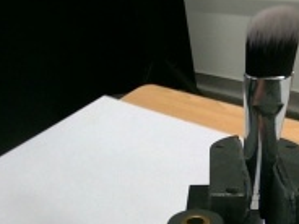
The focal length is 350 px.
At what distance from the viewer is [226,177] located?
0.270ft

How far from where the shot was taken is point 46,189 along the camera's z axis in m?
0.48

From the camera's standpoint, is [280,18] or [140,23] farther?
[140,23]

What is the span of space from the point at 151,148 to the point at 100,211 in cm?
12.1

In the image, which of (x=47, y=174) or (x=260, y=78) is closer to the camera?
(x=260, y=78)

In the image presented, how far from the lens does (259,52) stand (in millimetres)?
76

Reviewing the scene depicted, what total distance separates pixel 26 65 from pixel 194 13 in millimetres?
856

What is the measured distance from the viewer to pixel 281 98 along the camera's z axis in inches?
3.12

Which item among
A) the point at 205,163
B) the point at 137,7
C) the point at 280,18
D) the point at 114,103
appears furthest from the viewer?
the point at 137,7

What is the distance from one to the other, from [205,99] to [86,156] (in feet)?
0.74

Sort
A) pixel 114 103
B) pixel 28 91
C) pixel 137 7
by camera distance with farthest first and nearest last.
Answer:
1. pixel 137 7
2. pixel 28 91
3. pixel 114 103

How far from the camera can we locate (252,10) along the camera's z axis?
59.84 inches

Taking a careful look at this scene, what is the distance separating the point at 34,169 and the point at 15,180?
2.8cm

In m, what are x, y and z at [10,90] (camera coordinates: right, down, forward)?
(-0.424, -0.065, 1.230)

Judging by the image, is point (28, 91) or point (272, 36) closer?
point (272, 36)

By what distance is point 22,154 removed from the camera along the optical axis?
1.877 ft

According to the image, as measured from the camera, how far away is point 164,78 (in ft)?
5.64

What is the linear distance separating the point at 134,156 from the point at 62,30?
3.130ft

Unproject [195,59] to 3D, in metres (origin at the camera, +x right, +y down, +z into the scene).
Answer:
(0.253, -0.281, 1.905)

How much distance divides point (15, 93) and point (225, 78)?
1.01m

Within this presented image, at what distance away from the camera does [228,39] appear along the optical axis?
5.541 feet

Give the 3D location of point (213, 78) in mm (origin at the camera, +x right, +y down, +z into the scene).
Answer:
(345, -178, 1878)

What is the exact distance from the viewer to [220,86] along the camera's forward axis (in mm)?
1864
